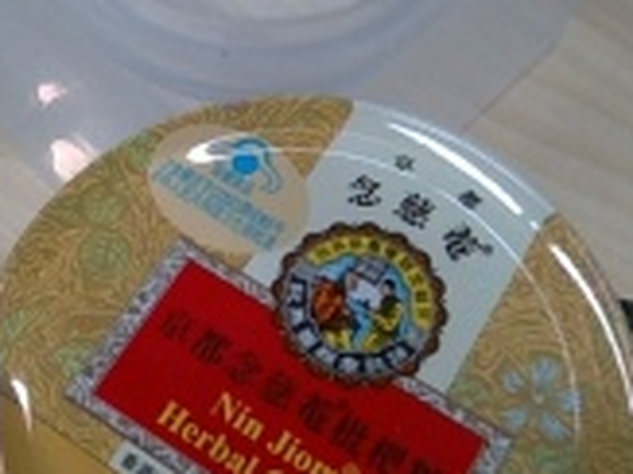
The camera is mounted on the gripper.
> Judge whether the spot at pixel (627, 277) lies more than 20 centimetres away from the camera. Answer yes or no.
Yes.
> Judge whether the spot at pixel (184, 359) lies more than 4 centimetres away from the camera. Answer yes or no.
Yes.
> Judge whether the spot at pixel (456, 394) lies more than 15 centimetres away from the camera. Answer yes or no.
No.
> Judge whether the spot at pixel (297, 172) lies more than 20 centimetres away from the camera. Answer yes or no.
No.
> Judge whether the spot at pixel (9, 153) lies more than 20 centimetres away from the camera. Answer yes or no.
Yes.
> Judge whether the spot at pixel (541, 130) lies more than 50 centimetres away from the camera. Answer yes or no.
No.
